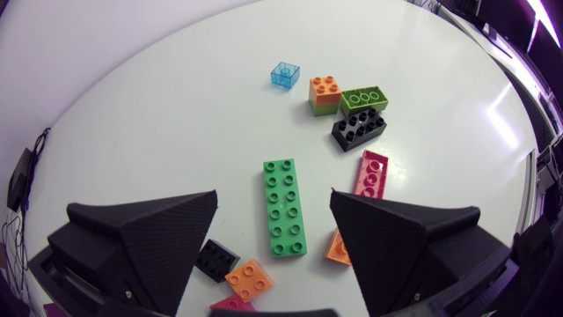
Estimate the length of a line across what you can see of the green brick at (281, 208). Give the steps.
Actual size: about 3.0 cm
Edges: (266, 210), (300, 206)
Size in the image = sqrt((300 - 266)^2 + (210 - 206)^2) = 34 px
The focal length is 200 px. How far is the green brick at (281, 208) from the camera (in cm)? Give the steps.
Distance = focal length * actual size / size in the image = 200 * 3.0 / 34 = 17.6 cm
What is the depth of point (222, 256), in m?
0.154
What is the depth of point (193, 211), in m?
0.083
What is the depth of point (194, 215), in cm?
8.3
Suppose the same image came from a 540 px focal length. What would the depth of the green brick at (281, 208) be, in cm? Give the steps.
Distance = focal length * actual size / size in the image = 540 * 3.0 / 34 = 47.6 cm
